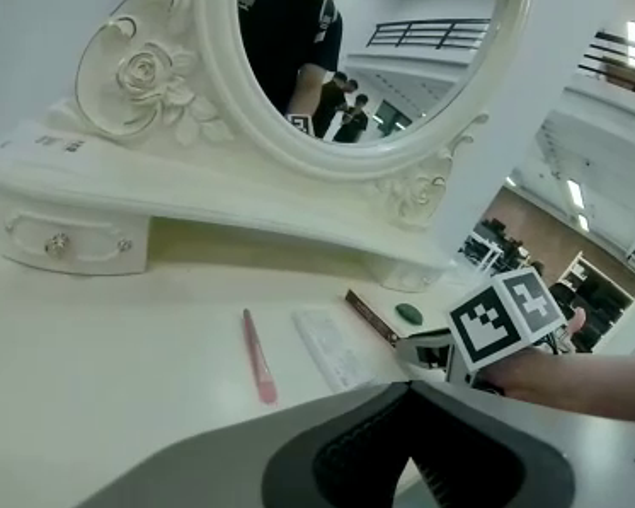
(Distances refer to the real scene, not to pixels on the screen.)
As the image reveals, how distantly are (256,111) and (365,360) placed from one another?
351 millimetres

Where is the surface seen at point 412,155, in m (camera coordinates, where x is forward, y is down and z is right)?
(0.450, -0.191, 0.172)

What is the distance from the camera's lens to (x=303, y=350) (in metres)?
0.292

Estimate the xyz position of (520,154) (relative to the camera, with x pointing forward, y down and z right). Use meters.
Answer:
(0.609, -0.331, 0.609)

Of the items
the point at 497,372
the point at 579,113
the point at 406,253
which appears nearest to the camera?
the point at 497,372

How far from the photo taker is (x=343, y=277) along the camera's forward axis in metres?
0.470

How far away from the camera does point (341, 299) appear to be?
409mm

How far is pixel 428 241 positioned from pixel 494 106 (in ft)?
1.176

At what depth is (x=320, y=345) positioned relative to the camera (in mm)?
291

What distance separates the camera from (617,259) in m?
2.404

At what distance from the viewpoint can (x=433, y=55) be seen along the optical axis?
3.279 m

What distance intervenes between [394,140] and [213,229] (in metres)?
0.352

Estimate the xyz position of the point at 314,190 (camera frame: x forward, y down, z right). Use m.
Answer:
(0.441, -0.108, -0.008)

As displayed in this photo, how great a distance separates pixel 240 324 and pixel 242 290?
5.8 cm

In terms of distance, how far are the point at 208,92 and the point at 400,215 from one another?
1.369 ft

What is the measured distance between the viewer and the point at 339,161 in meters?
0.415

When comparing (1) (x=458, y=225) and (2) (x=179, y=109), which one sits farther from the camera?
(1) (x=458, y=225)

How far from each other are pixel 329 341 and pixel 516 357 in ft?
0.672

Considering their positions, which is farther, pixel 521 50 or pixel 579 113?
pixel 579 113

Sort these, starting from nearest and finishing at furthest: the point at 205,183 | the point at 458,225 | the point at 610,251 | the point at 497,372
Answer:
the point at 497,372, the point at 205,183, the point at 458,225, the point at 610,251

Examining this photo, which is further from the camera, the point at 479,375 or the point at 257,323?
the point at 257,323

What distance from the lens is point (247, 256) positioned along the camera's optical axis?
40.6cm

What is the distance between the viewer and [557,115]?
5.909 ft
